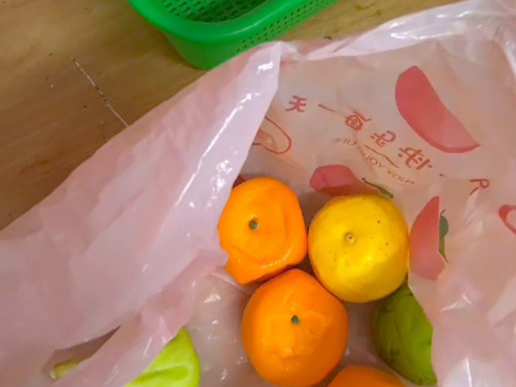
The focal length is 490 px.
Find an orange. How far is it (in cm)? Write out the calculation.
Pixel: (296, 318)
Opposite edges: (252, 295), (333, 368)
Apparent size = sqrt((333 - 252)^2 + (368 - 295)^2) = 109 px
Actual size: about 7.2 cm
Depth = focal length * actual size / apparent size = 490 * 7.2 / 109 = 32.4 cm
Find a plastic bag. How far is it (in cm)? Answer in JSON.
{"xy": [442, 112], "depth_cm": 24.9}
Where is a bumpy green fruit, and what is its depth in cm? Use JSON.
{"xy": [404, 331], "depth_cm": 33.6}
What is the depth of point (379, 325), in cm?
36.0
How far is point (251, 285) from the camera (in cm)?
38.0
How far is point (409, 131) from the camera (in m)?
0.275
